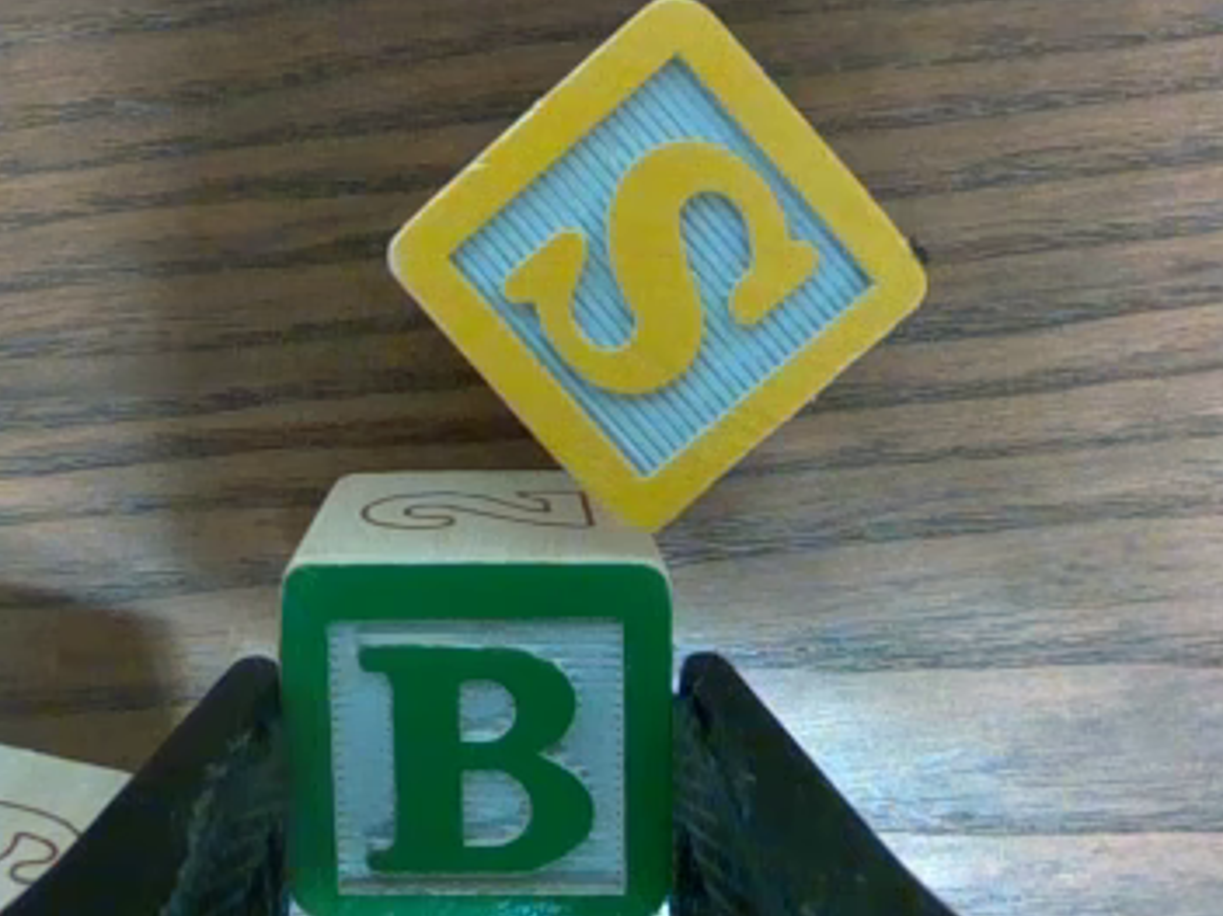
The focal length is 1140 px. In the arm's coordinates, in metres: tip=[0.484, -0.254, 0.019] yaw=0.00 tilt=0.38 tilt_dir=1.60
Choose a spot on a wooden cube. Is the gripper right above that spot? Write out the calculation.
Wooden cube: pixel (475, 618)
Going straight down, the gripper lands at: (447, 724)
Gap right in the image ≈ 0.002 m
Gap up in the image ≈ 0.013 m
Image right, in the arm's axes = (cos(yaw), sin(yaw)) = (cos(0.00), sin(0.00)) = (1.000, 0.000)
Image up, in the arm's axes = (-sin(yaw), cos(yaw)) = (0.000, 1.000)
Move = gap right × image right + gap up × image up = 0.002 × (1.000, 0.000) + 0.013 × (0.000, 1.000) = (0.002, 0.013) m
New position = tip + move = (0.484, -0.254) + (0.002, 0.013) = (0.486, -0.241) m
Length of the move = √(0.002² + 0.013²) = 0.013 m
Lined up (within 0.02 m)? 0.013 < 0.02, so yes
